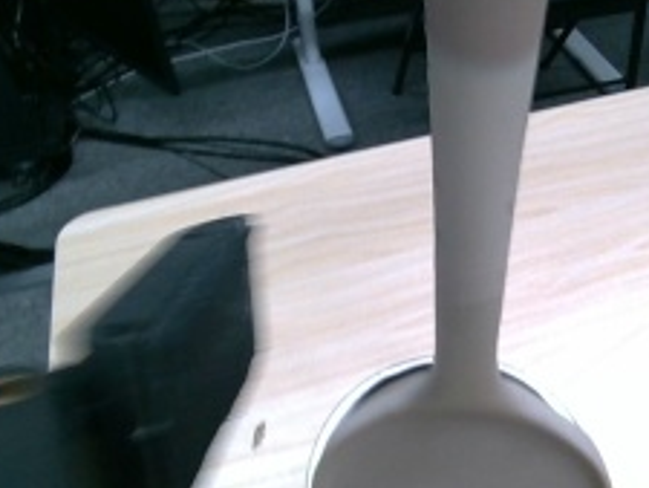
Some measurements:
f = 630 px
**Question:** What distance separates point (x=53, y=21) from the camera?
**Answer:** 1.83 m.

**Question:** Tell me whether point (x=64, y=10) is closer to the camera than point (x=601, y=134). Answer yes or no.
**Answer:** No.

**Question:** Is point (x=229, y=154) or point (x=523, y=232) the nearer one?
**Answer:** Point (x=523, y=232).

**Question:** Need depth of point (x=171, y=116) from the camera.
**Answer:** 1.72 m.

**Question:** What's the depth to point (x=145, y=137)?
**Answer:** 1.66 m.

